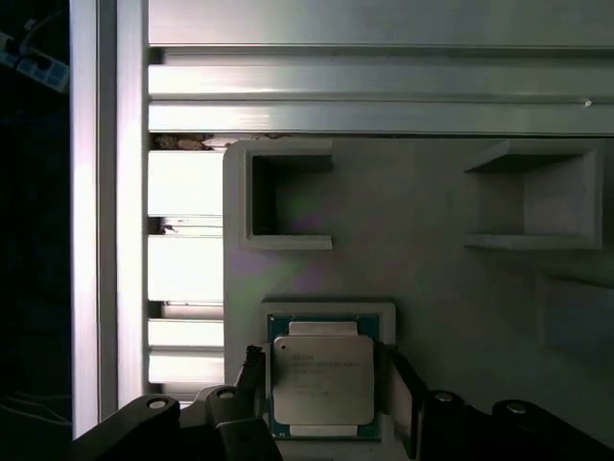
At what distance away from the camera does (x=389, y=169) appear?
6.68 inches

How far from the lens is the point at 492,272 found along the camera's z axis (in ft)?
0.555

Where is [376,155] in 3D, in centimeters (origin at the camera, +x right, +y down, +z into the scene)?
(3.2, -3.7, 17.0)

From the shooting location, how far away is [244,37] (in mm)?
175

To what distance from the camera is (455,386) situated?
0.564 feet

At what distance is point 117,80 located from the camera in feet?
0.584

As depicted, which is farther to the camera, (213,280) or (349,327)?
(213,280)

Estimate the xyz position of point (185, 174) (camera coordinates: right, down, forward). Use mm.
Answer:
(-56, -30, 178)

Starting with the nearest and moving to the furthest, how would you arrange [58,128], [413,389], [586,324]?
[413,389] < [586,324] < [58,128]

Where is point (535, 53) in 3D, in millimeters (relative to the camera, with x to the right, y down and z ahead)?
(106, -85, 172)

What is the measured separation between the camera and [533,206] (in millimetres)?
161

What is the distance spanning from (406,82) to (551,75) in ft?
0.218

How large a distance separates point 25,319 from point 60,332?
0.340 ft

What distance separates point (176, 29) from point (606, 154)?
20.4cm

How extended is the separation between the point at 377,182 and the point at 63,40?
118.4cm

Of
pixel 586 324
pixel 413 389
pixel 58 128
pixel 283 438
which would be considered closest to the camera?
pixel 413 389

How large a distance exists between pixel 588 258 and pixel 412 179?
0.087 metres

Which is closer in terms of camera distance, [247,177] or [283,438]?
[247,177]

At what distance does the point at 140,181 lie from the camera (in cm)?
17.9

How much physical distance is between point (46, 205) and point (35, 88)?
0.310m

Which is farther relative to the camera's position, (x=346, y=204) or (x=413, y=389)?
(x=346, y=204)

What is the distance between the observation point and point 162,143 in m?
0.182

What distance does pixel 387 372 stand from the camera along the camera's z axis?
0.145 m
